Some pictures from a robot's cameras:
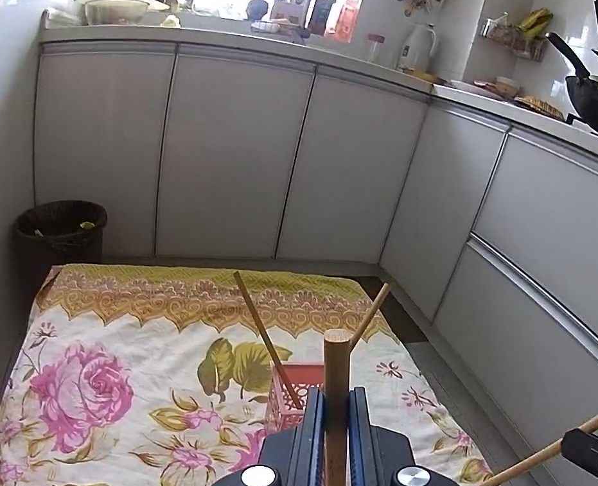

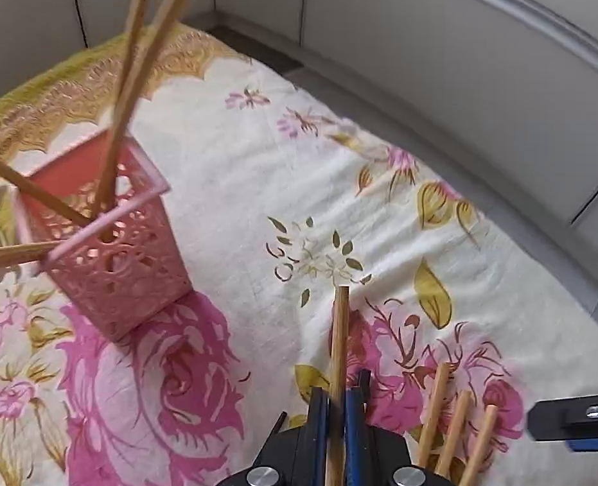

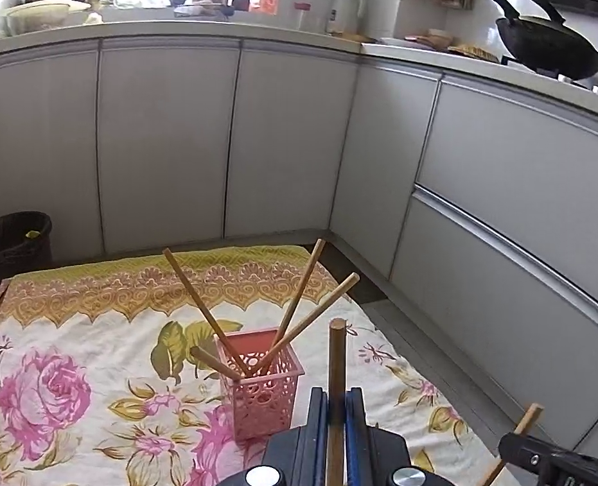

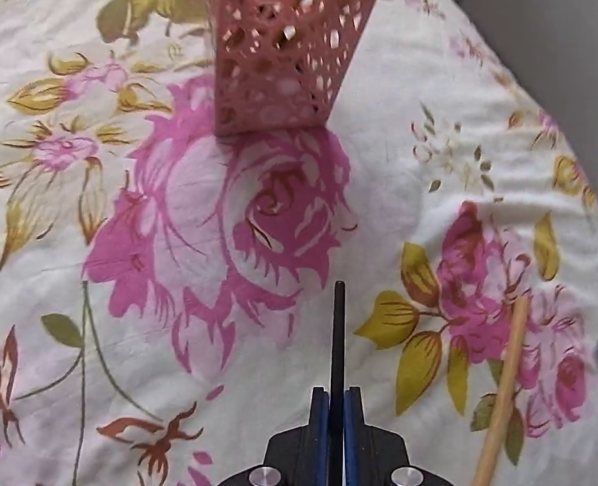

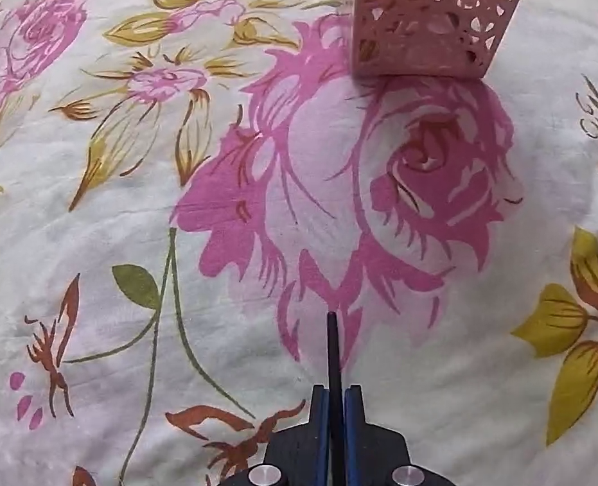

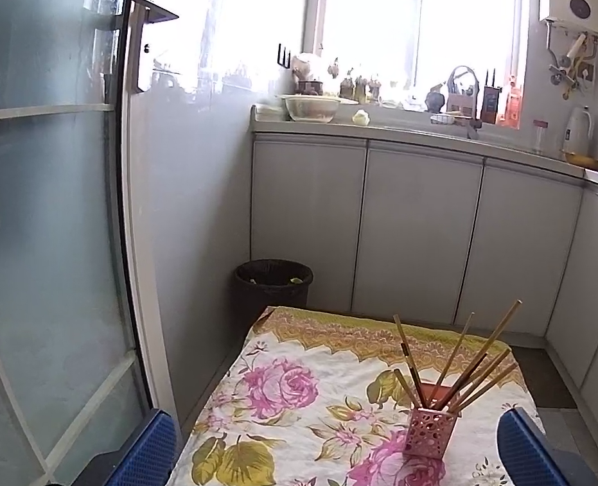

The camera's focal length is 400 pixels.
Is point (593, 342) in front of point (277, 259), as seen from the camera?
yes
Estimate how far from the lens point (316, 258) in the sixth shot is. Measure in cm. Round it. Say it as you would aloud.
one hundred forty-six centimetres
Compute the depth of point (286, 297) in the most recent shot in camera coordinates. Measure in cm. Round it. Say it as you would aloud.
one hundred nineteen centimetres
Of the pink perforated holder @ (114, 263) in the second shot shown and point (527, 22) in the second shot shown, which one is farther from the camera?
point (527, 22) in the second shot shown
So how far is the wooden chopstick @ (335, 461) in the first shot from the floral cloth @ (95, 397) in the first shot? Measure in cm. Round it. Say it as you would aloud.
forty-three centimetres
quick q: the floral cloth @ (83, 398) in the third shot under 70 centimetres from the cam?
yes
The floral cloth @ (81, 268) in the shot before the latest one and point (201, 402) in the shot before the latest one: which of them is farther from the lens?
the floral cloth @ (81, 268) in the shot before the latest one
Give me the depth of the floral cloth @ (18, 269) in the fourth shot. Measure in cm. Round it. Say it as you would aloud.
fifteen centimetres
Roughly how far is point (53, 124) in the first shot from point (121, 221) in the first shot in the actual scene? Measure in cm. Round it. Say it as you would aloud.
thirty-seven centimetres
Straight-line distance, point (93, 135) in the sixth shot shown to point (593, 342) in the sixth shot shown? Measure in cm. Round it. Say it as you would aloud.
one hundred thirty-seven centimetres
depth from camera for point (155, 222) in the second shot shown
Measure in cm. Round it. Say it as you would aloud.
twenty centimetres
